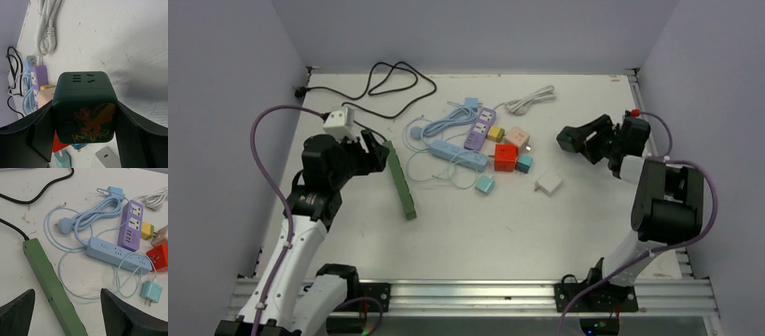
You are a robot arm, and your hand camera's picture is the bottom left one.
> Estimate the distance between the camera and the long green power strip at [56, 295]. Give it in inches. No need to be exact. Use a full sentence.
The estimated depth of the long green power strip at [56, 295] from the camera is 11 in.
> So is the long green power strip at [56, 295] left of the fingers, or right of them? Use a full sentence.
Measured against the claw, the long green power strip at [56, 295] lies left.
